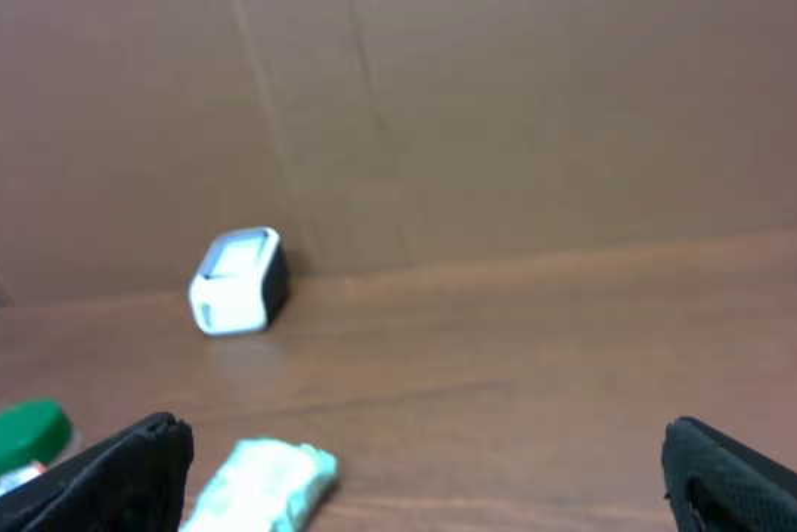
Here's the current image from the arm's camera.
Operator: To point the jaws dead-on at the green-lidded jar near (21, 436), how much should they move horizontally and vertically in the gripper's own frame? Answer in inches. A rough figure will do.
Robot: left by 11 inches, then down by 6 inches
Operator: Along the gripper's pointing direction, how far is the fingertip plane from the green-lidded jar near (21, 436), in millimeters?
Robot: about 163 millimeters
